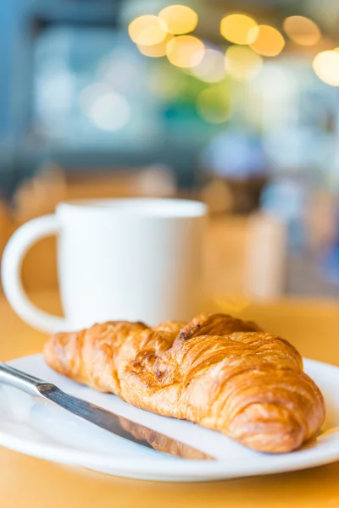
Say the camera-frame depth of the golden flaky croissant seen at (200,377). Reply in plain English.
54.5 cm from the camera.
